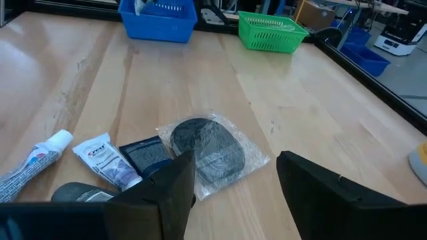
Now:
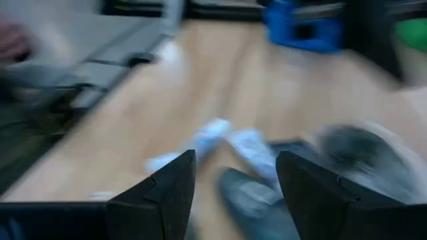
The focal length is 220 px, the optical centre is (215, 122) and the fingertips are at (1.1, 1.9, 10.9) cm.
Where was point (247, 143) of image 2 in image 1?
[92, 151]
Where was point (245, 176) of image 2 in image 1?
[93, 187]
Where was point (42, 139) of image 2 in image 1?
out of view
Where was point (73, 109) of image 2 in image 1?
out of view
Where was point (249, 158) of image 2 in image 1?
[94, 166]
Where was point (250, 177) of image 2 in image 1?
[98, 188]
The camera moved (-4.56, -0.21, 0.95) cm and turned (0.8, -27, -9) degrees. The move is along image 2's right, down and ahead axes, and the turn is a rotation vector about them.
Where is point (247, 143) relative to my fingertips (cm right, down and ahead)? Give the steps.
Match in image 1: (92, 151)
Lens distortion: small
With the camera's turn undone = (92, 151) rotated by (-0.8, 27, 9) degrees = (203, 141)
Shift in x = 203 - 247 = -44 px
Pixels from centre = 203 - 215 = -12 px
Depth = (focal length × move right - pixels from centre × move ahead) / shift = (220 × (-4.56) - (-12) × 0.95) / (-44) = (-1003.2 - (-11.4)) / (-44) = -991.8 / (-44) = 22.5 cm
Right of the camera = (x - centre x) × depth / focal length = (247 - 215) × 22.5 / 220 = 3.3 cm
Down from the camera = (y - centre y) × depth / focal length = (143 - 122) × 22.5 / 220 = 2.1 cm
Offset = (right, down, depth) - fingertips = (3.3, 2.1, 22.5) - (1.1, 1.9, 10.9) = (2.2, 0.2, 11.6) cm
If I closed now, would that point be between the fingertips? no
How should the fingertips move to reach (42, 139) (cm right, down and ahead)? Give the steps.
Match in image 1: out of view, so can't triangulate
Depth ≈ 24.5 cm
Right of the camera ≈ -19.6 cm
Down from the camera ≈ 2.0 cm
Offset = (right, down, depth) - fingertips = (-19.6, 2.0, 24.5) - (1.1, 1.9, 10.9) = (-20.7, 0.1, 13.6) cm
If I closed now, would that point be between the fingertips? no
